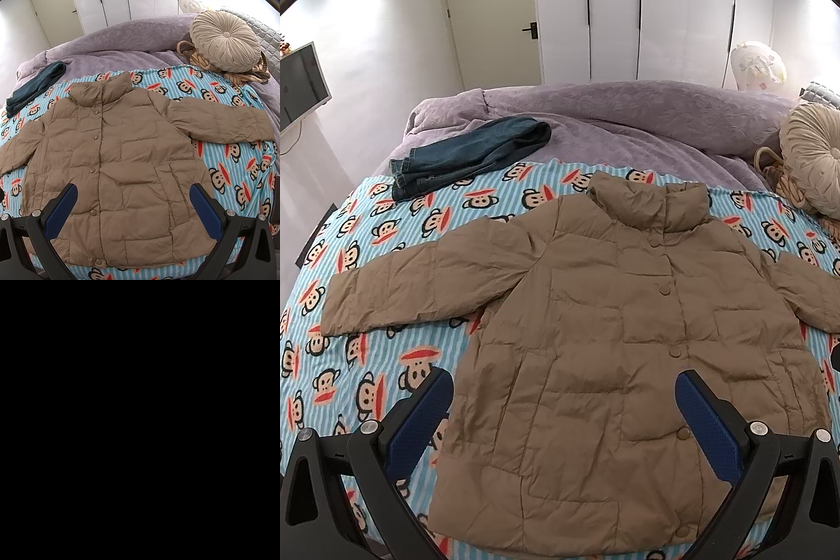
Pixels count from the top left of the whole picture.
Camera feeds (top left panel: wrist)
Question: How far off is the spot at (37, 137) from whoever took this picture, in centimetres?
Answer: 39

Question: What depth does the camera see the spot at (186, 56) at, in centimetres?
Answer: 58

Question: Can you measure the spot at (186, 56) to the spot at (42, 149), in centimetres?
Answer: 80

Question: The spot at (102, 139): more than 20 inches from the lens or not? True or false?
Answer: False.

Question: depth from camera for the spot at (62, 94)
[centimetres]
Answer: 53

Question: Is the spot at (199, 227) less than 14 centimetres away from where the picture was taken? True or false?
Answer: False.

